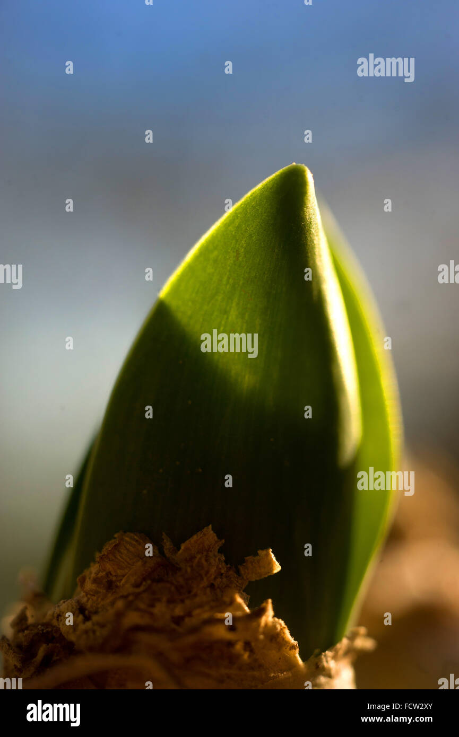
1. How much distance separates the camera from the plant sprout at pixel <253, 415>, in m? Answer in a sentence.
The plant sprout at pixel <253, 415> lies at roughly 0.053 m from the camera.
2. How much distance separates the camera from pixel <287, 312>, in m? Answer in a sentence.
Pixel <287, 312> lies at roughly 0.053 m from the camera.
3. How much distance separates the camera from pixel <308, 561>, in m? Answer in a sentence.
Pixel <308, 561> lies at roughly 0.055 m from the camera.
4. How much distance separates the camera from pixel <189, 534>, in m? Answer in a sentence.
Pixel <189, 534> lies at roughly 0.053 m from the camera.
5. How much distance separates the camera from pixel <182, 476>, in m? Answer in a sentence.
Pixel <182, 476> lies at roughly 0.053 m from the camera.
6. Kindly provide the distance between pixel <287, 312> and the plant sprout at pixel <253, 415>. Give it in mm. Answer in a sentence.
distance from pixel <287, 312> to the plant sprout at pixel <253, 415> is roughly 9 mm
